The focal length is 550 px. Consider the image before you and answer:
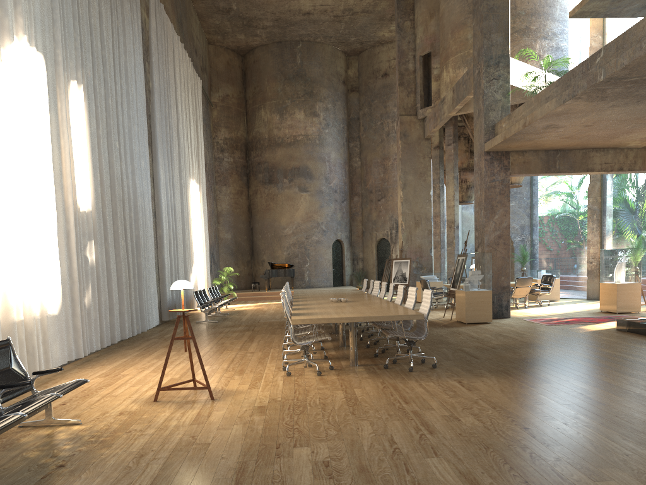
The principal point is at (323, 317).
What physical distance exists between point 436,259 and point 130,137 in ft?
41.1

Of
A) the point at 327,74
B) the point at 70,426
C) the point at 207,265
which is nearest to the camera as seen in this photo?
the point at 70,426

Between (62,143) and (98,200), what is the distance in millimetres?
1487

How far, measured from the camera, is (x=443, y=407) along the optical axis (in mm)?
5285

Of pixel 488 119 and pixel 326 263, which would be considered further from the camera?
pixel 326 263

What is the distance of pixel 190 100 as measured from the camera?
18.8 metres

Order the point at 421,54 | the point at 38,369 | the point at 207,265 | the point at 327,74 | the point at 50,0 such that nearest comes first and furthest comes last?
1. the point at 38,369
2. the point at 50,0
3. the point at 421,54
4. the point at 207,265
5. the point at 327,74

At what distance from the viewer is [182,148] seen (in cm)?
1734

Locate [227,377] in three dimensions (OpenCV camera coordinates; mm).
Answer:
(-1227, 767, 7120)

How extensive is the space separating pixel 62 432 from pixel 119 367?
10.8 ft

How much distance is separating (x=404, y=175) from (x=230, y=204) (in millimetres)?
9889

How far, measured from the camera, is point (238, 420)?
5089 mm

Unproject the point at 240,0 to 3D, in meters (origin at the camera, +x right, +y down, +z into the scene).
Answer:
(-3.18, -12.11, 21.22)

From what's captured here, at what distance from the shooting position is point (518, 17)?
15.2 metres

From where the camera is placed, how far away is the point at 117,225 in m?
10.6

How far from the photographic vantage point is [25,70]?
7.13m

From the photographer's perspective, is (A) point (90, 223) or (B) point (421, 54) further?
(B) point (421, 54)

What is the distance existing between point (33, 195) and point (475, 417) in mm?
6166

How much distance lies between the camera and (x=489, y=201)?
504 inches

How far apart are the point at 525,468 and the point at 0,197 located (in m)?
6.25

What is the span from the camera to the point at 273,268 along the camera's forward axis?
25.4 m

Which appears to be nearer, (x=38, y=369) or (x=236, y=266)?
(x=38, y=369)

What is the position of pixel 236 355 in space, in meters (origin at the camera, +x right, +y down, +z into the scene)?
(-1.38, 0.61, 8.91)
